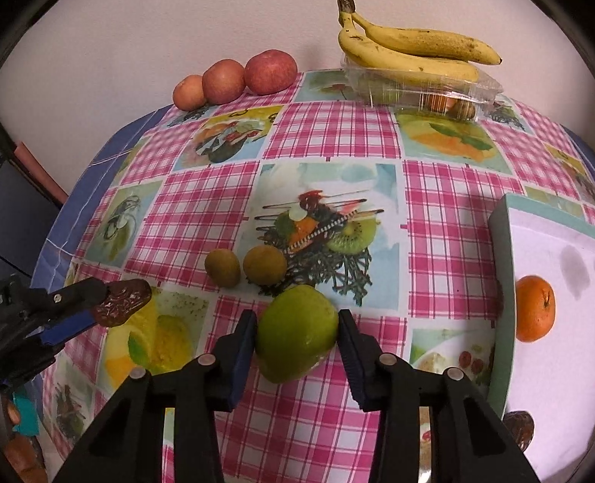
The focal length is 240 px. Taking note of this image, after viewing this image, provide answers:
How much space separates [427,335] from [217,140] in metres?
0.27

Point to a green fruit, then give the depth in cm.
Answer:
(297,333), 9.1 cm

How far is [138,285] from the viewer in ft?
0.43

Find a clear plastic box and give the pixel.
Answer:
(421, 89)

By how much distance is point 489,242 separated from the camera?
0.13 m

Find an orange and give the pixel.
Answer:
[534, 308]

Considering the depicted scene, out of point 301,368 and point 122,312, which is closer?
point 301,368

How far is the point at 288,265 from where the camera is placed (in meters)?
0.15

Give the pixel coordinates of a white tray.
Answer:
(503, 261)

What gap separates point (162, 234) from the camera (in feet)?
0.64

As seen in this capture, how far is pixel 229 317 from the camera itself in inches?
5.63

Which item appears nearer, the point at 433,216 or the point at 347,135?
the point at 433,216

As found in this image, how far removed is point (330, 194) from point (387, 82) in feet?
0.48

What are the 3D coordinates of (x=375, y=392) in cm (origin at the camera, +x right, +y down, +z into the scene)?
(2.6, 4.8, 6.1)

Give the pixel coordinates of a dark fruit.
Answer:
[520,432]

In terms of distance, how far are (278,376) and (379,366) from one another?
0.05 m

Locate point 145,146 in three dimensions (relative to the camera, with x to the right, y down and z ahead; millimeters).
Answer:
(-254, -164, 308)

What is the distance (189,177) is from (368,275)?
0.662ft

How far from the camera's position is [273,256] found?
0.14 metres

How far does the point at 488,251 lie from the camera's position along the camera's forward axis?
12.4 centimetres

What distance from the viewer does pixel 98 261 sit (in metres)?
0.20

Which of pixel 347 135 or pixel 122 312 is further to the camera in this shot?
pixel 347 135
